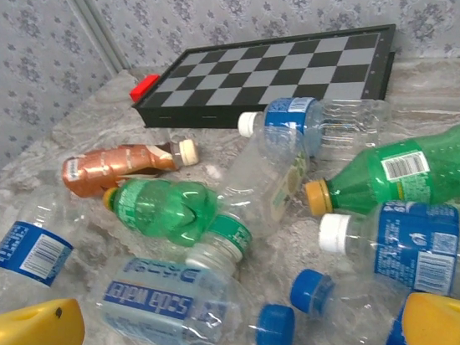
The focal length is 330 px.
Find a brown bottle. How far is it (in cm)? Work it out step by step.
Position in the image: (113, 164)
Opposite edges: (65, 183), (194, 142)
Span in the image = √((194 − 65)² + (183 − 142)²) = 135 px
Physical span ≈ 16.3 cm
Distance from the camera = focal length × physical span ÷ span in the image = 330 × 16.3 ÷ 135 = 39.8 cm
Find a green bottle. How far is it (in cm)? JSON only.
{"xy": [167, 207], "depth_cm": 29.8}
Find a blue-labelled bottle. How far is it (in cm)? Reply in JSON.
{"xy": [414, 251], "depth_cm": 20.2}
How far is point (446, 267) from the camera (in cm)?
19.3
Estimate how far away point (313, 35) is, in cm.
48.9
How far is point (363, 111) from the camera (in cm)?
30.4
